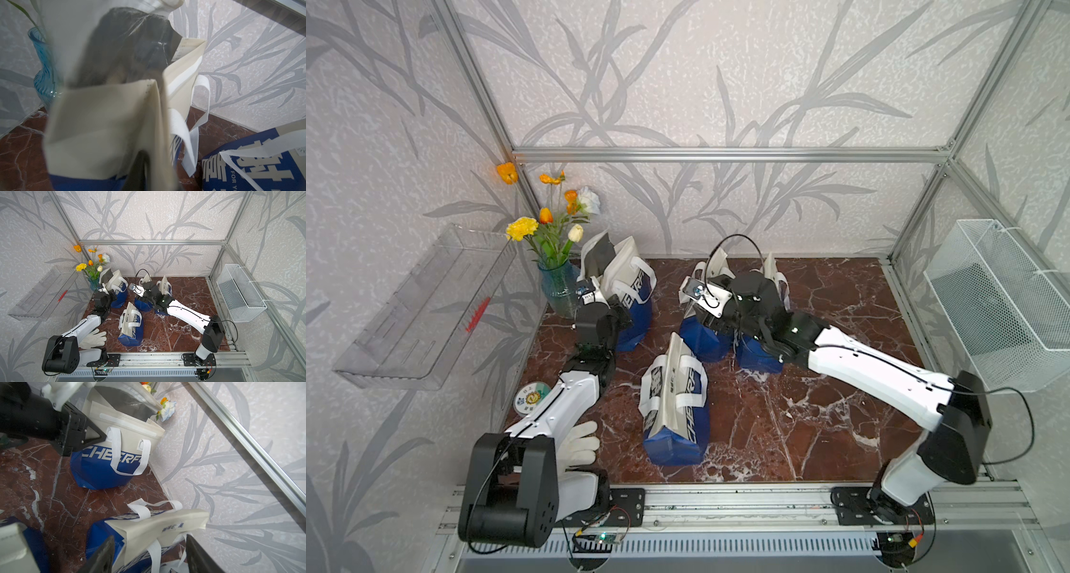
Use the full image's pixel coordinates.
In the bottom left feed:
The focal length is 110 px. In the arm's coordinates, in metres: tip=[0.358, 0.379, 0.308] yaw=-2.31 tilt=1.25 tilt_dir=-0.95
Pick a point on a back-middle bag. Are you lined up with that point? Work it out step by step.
Back-middle bag: pixel (165, 527)
Going straight down, the gripper lands at: (130, 548)
Gap right in the image ≈ 0.059 m
Gap up in the image ≈ 0.033 m
Image right, in the arm's axes = (cos(yaw), sin(yaw)) = (cos(-2.31), sin(-2.31)) = (-0.674, -0.739)
Image up, in the arm's axes = (-sin(yaw), cos(yaw)) = (0.739, -0.674)
Move = gap right * image right + gap up * image up = 0.059 * (-0.674, -0.739) + 0.033 * (0.739, -0.674) = (-0.015, -0.066) m
New position = tip + move = (0.358, 0.379) + (-0.015, -0.066) = (0.343, 0.313) m
Length of the move = sqrt((-0.015)^2 + (-0.066)^2) = 0.068 m
Lined up (within 0.02 m)? 0.068 >= 0.02, so no
